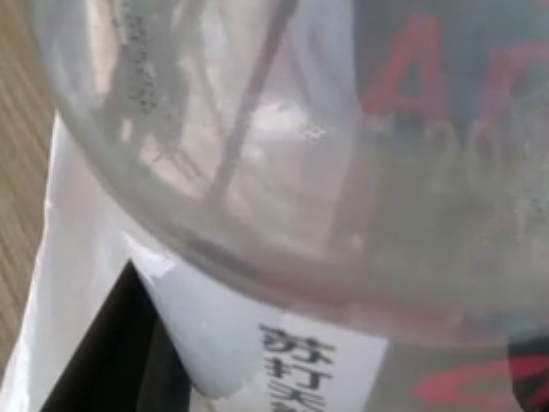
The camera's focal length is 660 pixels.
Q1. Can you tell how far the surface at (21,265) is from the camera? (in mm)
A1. around 266 millimeters

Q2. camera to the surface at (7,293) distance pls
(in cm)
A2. around 26.1 centimeters

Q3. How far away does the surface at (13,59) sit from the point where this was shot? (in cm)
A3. around 30.5 centimeters

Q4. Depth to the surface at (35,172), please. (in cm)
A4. around 28.2 centimeters

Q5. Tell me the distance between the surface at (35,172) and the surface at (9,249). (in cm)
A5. around 3.5 centimeters

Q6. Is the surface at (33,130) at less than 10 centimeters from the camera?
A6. no

